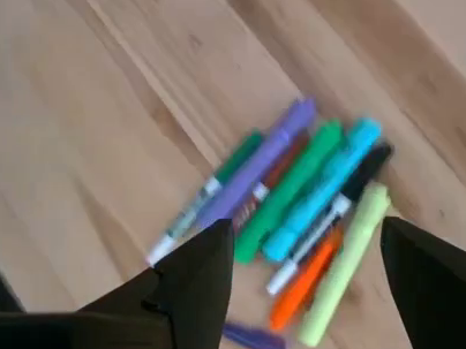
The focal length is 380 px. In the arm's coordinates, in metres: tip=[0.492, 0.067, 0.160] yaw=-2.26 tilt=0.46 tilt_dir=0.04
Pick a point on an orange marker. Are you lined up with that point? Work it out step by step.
Orange marker: pixel (297, 295)
Spot straight below the gripper: (361, 191)
Offset right in the image: about -0.045 m
Offset up in the image: about -0.076 m
Image right, in the arm's axes = (cos(yaw), sin(yaw)) = (cos(-2.26), sin(-2.26)) = (-0.636, -0.772)
Image up, in the arm's axes = (-sin(yaw), cos(yaw)) = (0.772, -0.636)
Move = offset right * image right + offset up * image up = -0.045 * (-0.636, -0.772) + (-0.076) * (0.772, -0.636) = (-0.030, 0.083) m
Goal = tip + move = (0.492, 0.067) + (-0.030, 0.083) = (0.462, 0.150) m
Distance to move = sqrt((-0.030)^2 + 0.083^2) = 0.088 m
Lined up (within 0.02 m)? 0.088 >= 0.02, so no
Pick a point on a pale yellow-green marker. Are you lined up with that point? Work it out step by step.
Pale yellow-green marker: pixel (374, 204)
Spot straight below the gripper: (361, 191)
Offset right in the image: about 0.008 m
Offset up in the image: about -0.009 m
Image right, in the arm's axes = (cos(yaw), sin(yaw)) = (cos(-2.26), sin(-2.26)) = (-0.636, -0.772)
Image up, in the arm's axes = (-sin(yaw), cos(yaw)) = (0.772, -0.636)
Move = offset right * image right + offset up * image up = 0.008 * (-0.636, -0.772) + (-0.009) * (0.772, -0.636) = (-0.012, 0.000) m
Goal = tip + move = (0.492, 0.067) + (-0.012, 0.000) = (0.480, 0.067) m
Distance to move = sqrt((-0.012)^2 + 0.000^2) = 0.012 m
Lined up (within 0.02 m)? 0.012 < 0.02, so yes
